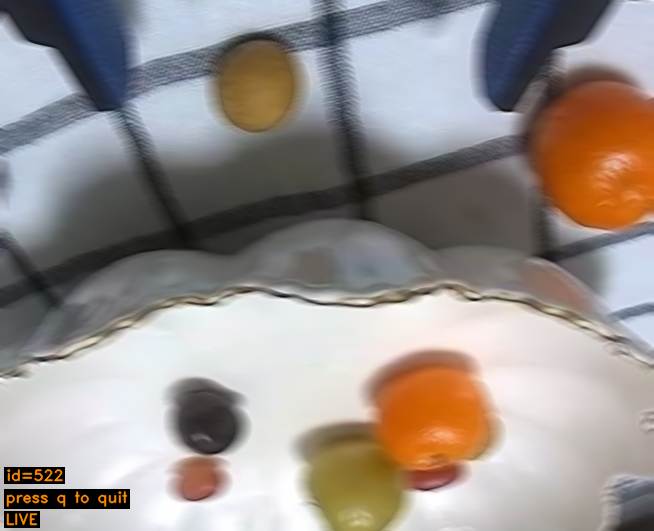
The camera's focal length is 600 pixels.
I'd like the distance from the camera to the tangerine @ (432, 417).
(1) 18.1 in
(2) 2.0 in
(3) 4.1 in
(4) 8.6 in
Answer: (4)
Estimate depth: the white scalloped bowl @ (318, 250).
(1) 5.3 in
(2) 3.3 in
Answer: (1)
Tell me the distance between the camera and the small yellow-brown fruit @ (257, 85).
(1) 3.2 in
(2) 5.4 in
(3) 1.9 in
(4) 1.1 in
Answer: (2)
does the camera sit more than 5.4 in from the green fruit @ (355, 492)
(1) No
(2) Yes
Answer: (2)
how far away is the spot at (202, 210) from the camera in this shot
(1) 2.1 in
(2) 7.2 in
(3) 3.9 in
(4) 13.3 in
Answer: (2)
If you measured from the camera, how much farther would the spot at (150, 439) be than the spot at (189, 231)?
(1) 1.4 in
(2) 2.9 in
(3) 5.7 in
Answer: (2)
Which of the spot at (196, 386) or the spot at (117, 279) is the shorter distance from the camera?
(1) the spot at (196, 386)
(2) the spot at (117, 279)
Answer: (2)
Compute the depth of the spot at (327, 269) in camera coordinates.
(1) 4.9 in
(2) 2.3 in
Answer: (1)
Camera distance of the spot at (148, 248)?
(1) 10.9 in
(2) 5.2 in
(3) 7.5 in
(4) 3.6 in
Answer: (3)
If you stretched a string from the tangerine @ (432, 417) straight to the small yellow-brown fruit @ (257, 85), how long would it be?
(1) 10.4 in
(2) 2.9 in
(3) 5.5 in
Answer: (3)
